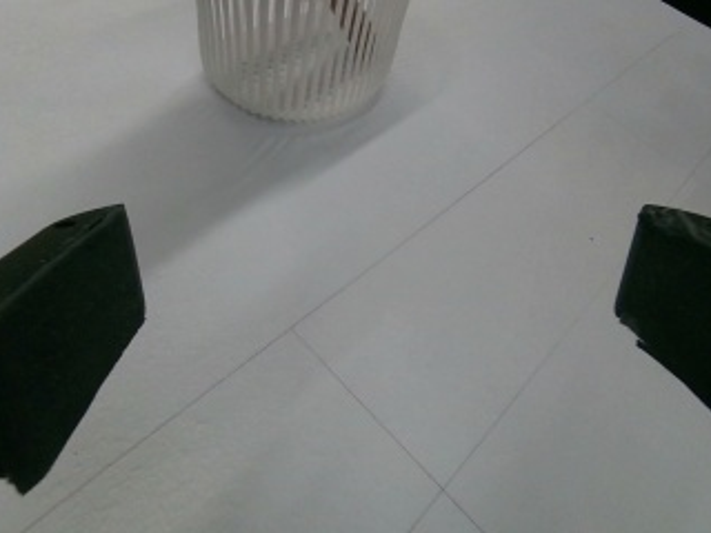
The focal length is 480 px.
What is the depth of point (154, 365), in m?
0.198
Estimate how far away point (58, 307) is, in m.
0.066
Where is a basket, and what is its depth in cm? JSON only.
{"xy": [296, 54], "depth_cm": 24.9}
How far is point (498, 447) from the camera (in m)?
0.208
